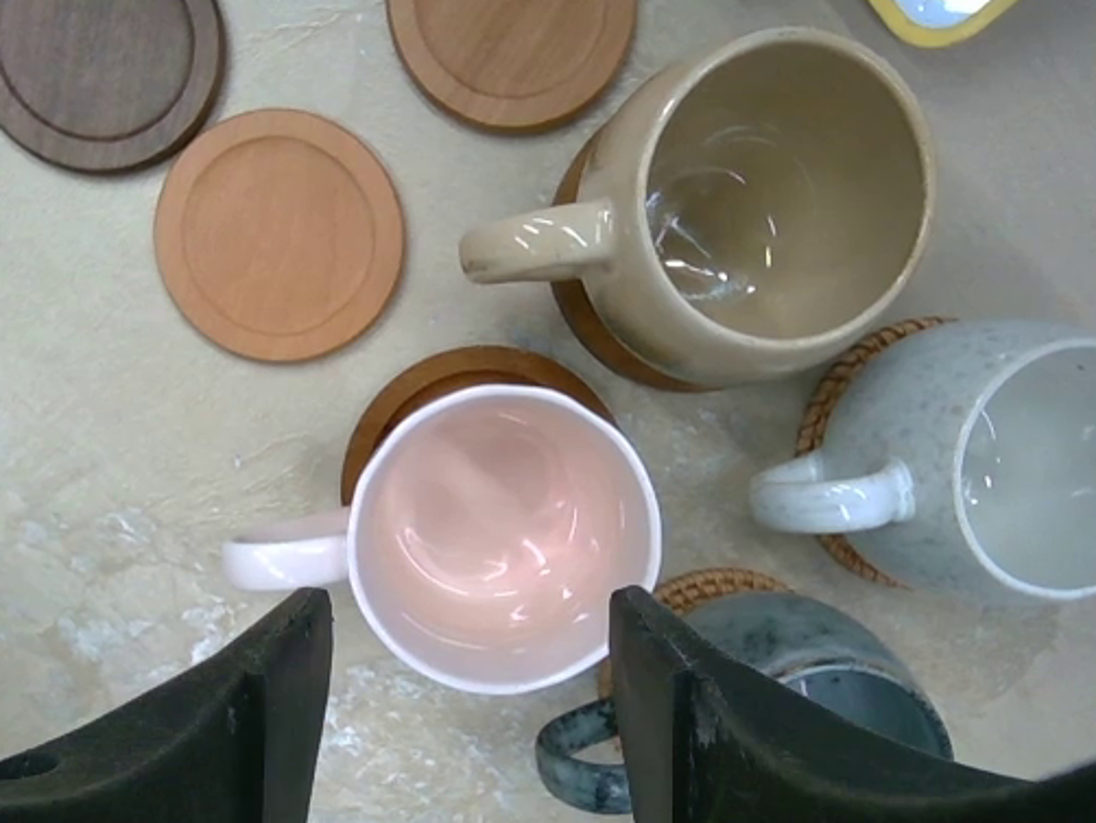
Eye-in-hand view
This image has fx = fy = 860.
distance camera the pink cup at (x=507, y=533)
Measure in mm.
About 325 millimeters
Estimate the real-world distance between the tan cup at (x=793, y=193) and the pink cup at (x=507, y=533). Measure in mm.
About 154 millimeters
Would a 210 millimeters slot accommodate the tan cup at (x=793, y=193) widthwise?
Yep
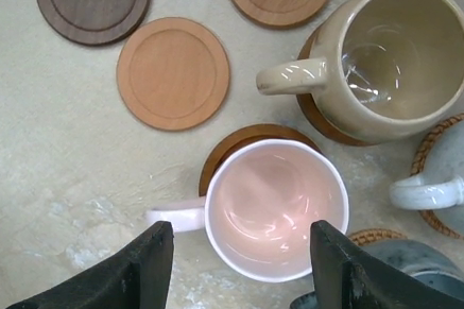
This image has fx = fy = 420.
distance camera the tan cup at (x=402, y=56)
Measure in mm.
About 312 millimeters
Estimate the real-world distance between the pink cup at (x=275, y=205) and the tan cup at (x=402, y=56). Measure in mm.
About 149 millimeters
